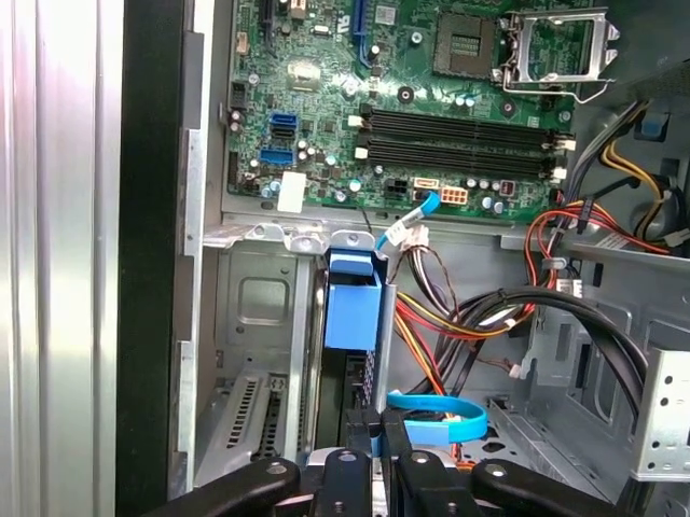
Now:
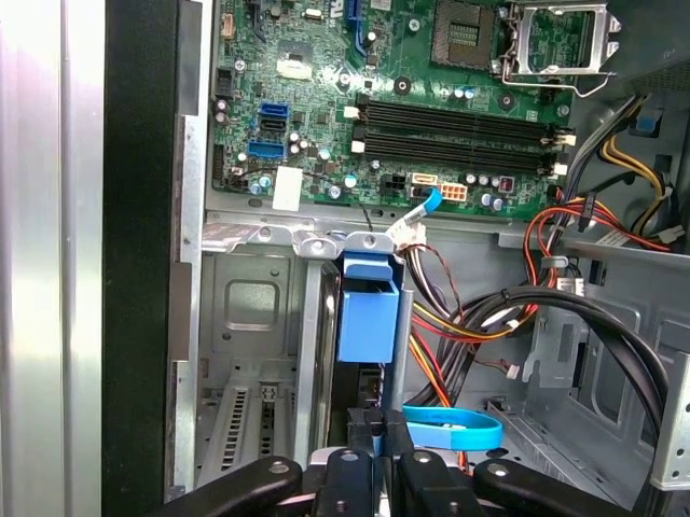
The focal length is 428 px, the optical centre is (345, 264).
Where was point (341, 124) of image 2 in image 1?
[347, 132]
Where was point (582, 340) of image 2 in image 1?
[586, 342]
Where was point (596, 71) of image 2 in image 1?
[595, 78]
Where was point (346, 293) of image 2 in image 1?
[332, 285]
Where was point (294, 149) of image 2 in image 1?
[302, 155]
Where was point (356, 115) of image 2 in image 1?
[360, 124]
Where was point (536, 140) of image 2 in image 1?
[537, 145]
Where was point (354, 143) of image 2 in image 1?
[357, 150]
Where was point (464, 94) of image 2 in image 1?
[465, 102]
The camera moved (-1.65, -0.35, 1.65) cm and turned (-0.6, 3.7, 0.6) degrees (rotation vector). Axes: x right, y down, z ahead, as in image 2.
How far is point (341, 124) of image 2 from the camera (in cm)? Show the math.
Match in image 1: (347, 132)
Lens distortion: small
With the camera's turn undone = (347, 132) rotated by (0.6, -3.7, -0.6) degrees = (318, 127)
Parallax in x = 318 - 341 = -23 px
Pixels from centre = 318 - 345 = -27 px
Depth = (focal length * move right - pixels from centre * move ahead) / parallax = (428 * (-1.65) - (-27) * 1.65) / (-23) = (-706.2 - (-44.55)) / (-23) = -661.65 / (-23) = 28.8 cm
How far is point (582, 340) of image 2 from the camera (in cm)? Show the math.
Match in image 1: (586, 342)
Lens distortion: small
With the camera's turn undone = (586, 342) rotated by (0.6, -3.7, -0.6) degrees = (551, 333)
Parallax in x = 551 - 582 = -31 px
Pixels from centre = 551 - 345 = 206 px
Depth = (focal length * move right - pixels from centre * move ahead) / parallax = (428 * (-1.65) - 206 * 1.65) / (-31) = (-706.2 - 339.9) / (-31) = -1046.1 / (-31) = 33.7 cm
